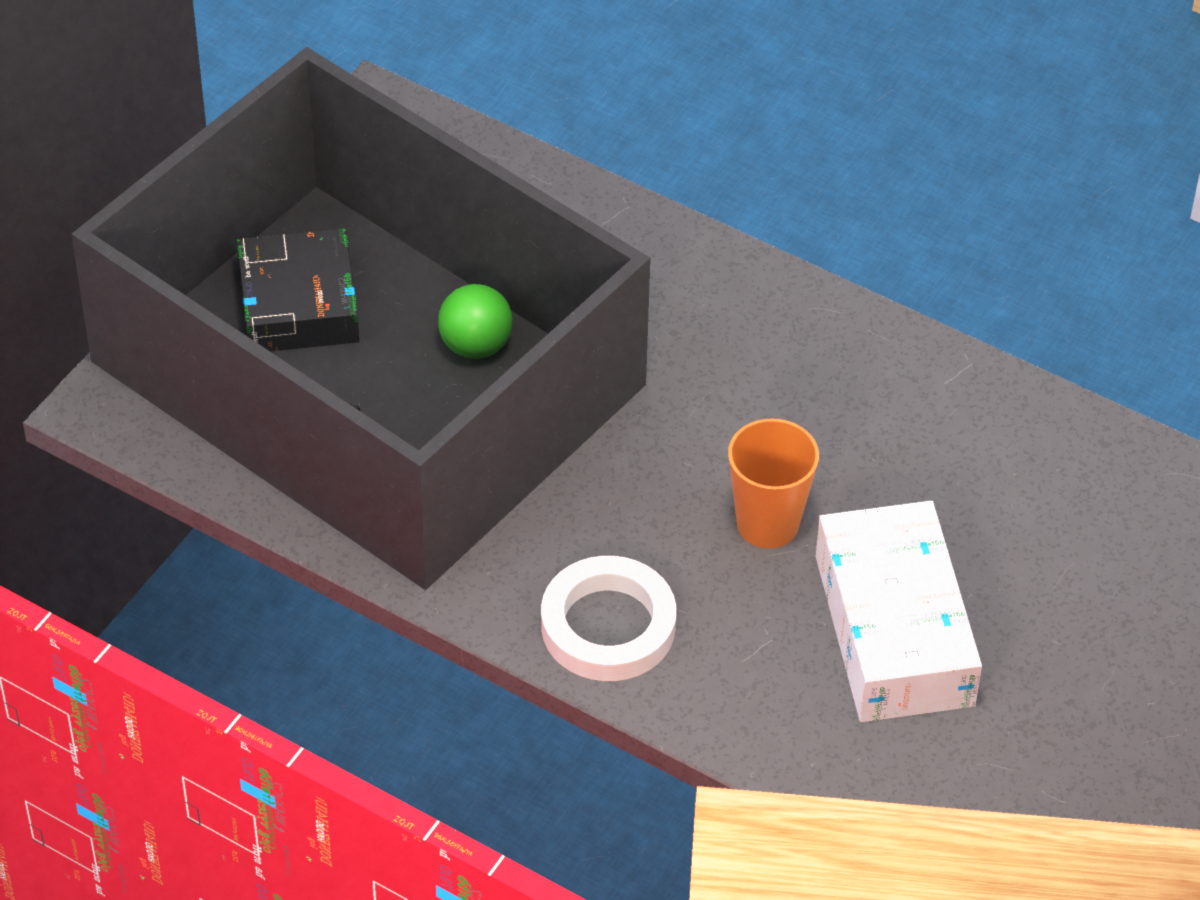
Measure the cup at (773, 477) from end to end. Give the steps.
Real span ≈ 11.2 cm
Opposite edges: (773, 419), (773, 547)
Span in the image = 547 − 419 = 128 px
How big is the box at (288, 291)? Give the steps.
Real span ≈ 10.0 cm
Opposite edges: (243, 296), (353, 285)
Span in the image = √((353 − 243)² + (296 − 285)²) = 111 px
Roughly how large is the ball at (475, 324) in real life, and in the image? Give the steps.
Real span ≈ 6.6 cm
Opposite edges: (475, 284), (475, 358)
Span in the image = 358 − 284 = 74 px
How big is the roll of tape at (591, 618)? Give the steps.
Real span ≈ 11.2 cm
Opposite edges: (542, 618), (675, 618)
Span in the image = 675 − 542 = 133 px
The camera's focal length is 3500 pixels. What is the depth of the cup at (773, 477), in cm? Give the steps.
Distance = focal length × real span ÷ span in the image = 3500 × 11.2 ÷ 128 = 306.2 cm
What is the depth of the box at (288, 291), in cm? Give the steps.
Distance = focal length × real span ÷ span in the image = 3500 × 10.0 ÷ 111 = 315.3 cm
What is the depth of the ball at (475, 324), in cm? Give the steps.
Distance = focal length × real span ÷ span in the image = 3500 × 6.6 ÷ 74 = 312.2 cm
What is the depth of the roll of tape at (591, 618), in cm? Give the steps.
Distance = focal length × real span ÷ span in the image = 3500 × 11.2 ÷ 133 = 294.7 cm
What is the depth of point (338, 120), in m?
3.186
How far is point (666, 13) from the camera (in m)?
4.585
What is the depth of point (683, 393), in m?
3.136
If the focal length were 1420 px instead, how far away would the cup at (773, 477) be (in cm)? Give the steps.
Distance = focal length × real span ÷ span in the image = 1420 × 11.2 ÷ 128 = 124.2 cm
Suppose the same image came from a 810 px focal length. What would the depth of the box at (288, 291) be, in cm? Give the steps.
Distance = focal length × real span ÷ span in the image = 810 × 10.0 ÷ 111 = 73.0 cm
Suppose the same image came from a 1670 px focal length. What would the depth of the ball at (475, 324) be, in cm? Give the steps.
Distance = focal length × real span ÷ span in the image = 1670 × 6.6 ÷ 74 = 148.9 cm
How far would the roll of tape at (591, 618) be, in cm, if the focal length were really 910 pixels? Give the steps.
Distance = focal length × real span ÷ span in the image = 910 × 11.2 ÷ 133 = 76.6 cm
